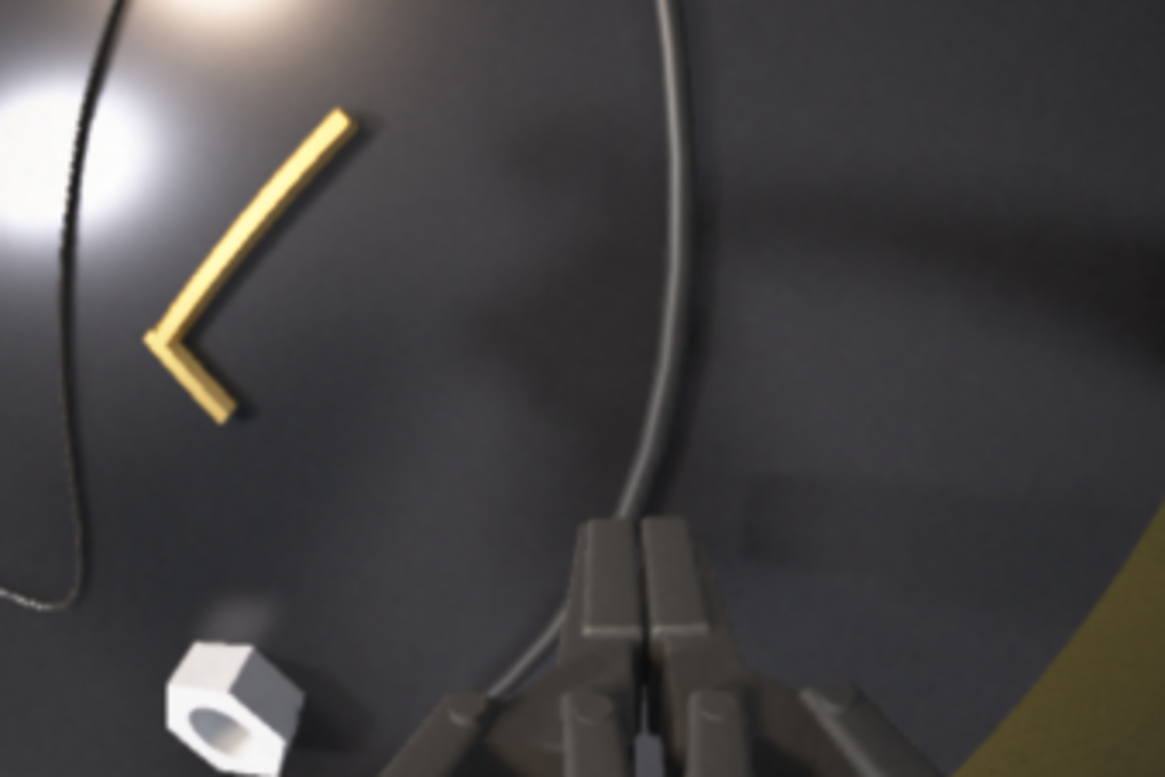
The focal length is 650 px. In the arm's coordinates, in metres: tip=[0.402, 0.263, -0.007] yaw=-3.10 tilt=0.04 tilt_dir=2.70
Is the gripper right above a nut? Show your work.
Nut: pixel (238, 692)
Spot straight below the gripper: (629, 506)
Gap right in the picture ≈ -0.109 m
Gap up in the picture ≈ -0.054 m
Picture right, in the arm's axes = (cos(yaw), sin(yaw)) = (cos(-3.10), sin(-3.10)) = (-0.999, -0.042)
Picture up, in the arm's axes = (-sin(yaw), cos(yaw)) = (0.042, -0.999)
Move = gap right × picture right + gap up × picture up = -0.109 × (-0.999, -0.042) + (-0.054) × (0.042, -0.999) = (0.107, 0.059) m
New position = tip + move = (0.402, 0.263) + (0.107, 0.059) = (0.509, 0.322) m
Length of the move = √(0.107² + 0.059²) = 0.122 m
Lined up (within 0.02 m)? 0.122 ≥ 0.02, so no
